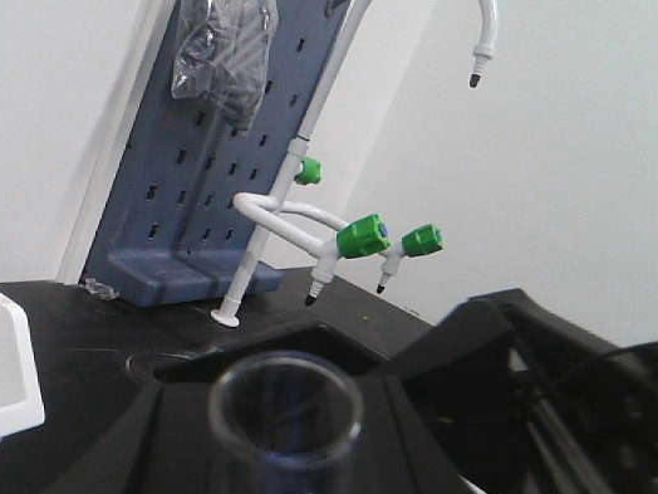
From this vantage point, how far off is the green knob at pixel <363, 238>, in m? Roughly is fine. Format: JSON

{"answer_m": 0.66}

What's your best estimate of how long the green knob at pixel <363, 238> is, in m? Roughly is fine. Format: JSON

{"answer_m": 0.06}

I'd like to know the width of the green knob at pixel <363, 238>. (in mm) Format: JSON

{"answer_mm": 39}

